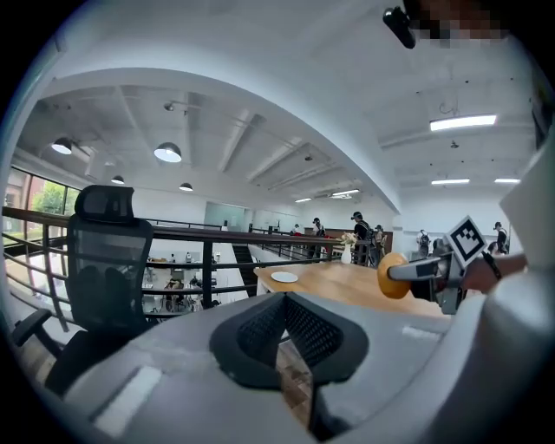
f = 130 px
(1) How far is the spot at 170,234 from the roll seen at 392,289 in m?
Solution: 0.94 m
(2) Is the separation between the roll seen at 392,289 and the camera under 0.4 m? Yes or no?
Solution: yes
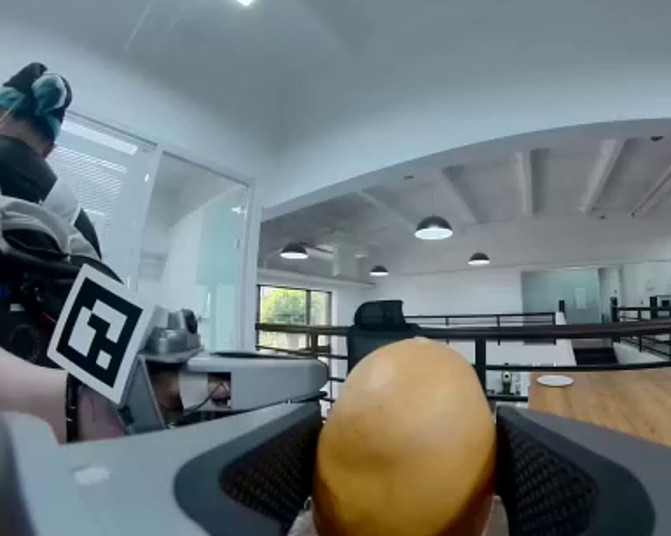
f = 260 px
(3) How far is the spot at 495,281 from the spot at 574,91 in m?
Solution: 5.67 m
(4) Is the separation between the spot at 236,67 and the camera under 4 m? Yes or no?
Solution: yes
